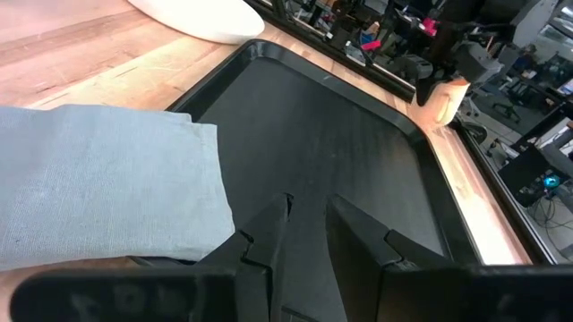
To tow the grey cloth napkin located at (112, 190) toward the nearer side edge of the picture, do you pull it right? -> no
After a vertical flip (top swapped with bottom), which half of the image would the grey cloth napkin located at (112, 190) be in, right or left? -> left
